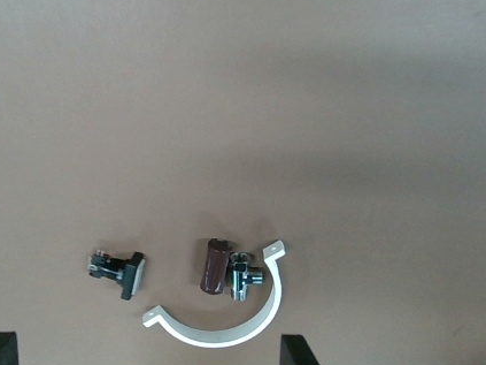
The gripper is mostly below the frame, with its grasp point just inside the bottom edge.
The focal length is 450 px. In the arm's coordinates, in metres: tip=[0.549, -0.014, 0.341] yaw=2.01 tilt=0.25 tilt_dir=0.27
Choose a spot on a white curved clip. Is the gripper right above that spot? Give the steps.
White curved clip: at (200, 337)
Where the gripper would land: (180, 144)
Offset right in the image ≈ 0.022 m
Offset up in the image ≈ -0.254 m
Image right, in the arm's axes = (cos(yaw), sin(yaw)) = (cos(2.01), sin(2.01)) = (-0.425, 0.905)
Image up, in the arm's axes = (-sin(yaw), cos(yaw)) = (-0.905, -0.425)
Move = offset right · image right + offset up · image up = 0.022 · (-0.425, 0.905) + (-0.254) · (-0.905, -0.425) = (0.221, 0.128) m
Target = tip + move = (0.549, -0.014) + (0.221, 0.128) = (0.770, 0.114) m
Length of the move = √(0.221² + 0.128²) = 0.255 m
Lined up (within 0.02 m)? 0.255 ≥ 0.02, so no
